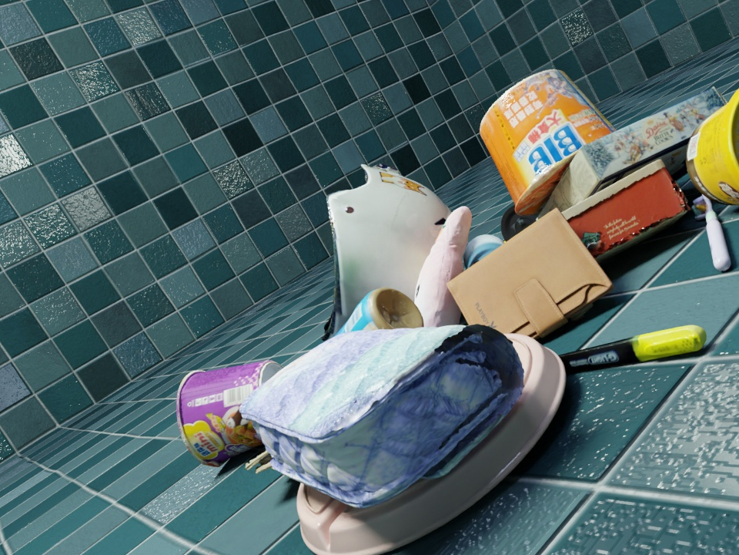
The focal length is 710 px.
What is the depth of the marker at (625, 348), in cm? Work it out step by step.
Opposite edges: (563, 362), (706, 335)
Physical size parallel to the image plane ~ 10.3 cm
Size in the image = sqrt((706 - 563)**2 + (362 - 335)**2) = 146 px
Depth = focal length * physical size / size in the image = 710 * 10.3 / 146 = 50.1 cm
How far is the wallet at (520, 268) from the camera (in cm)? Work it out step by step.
Opposite edges: (468, 323), (583, 243)
Physical size parallel to the image plane ~ 13.1 cm
Size in the image = sqrt((583 - 468)**2 + (323 - 243)**2) = 140 px
Depth = focal length * physical size / size in the image = 710 * 13.1 / 140 = 66.4 cm
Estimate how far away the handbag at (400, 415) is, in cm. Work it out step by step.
Opposite edges: (270, 466), (511, 345)
Physical size parallel to the image plane ~ 18.5 cm
Size in the image = sqrt((511 - 270)**2 + (466 - 345)**2) = 270 px
Depth = focal length * physical size / size in the image = 710 * 18.5 / 270 = 48.6 cm
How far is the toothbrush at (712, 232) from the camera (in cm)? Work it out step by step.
Opposite edges: (699, 196), (726, 271)
Physical size parallel to the image plane ~ 7.3 cm
Size in the image = sqrt((726 - 699)**2 + (271 - 196)**2) = 80 px
Depth = focal length * physical size / size in the image = 710 * 7.3 / 80 = 64.8 cm
